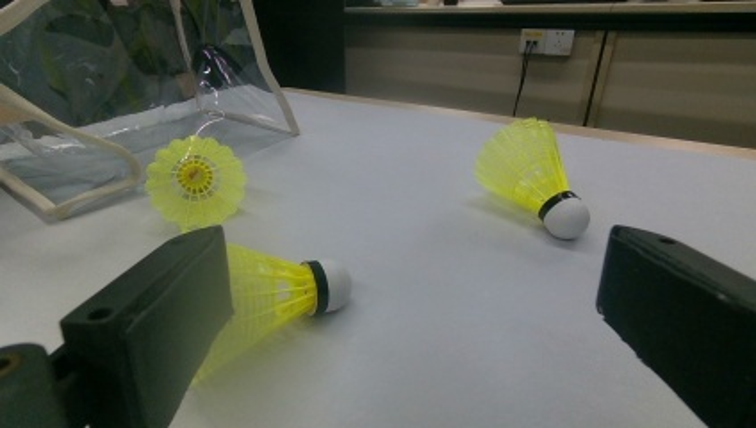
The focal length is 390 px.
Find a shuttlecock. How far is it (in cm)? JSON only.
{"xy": [517, 166], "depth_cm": 26.2}
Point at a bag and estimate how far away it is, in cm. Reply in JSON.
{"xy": [132, 75], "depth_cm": 33.7}
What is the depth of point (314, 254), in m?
0.245
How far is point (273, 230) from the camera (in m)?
0.271
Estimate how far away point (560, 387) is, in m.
0.156
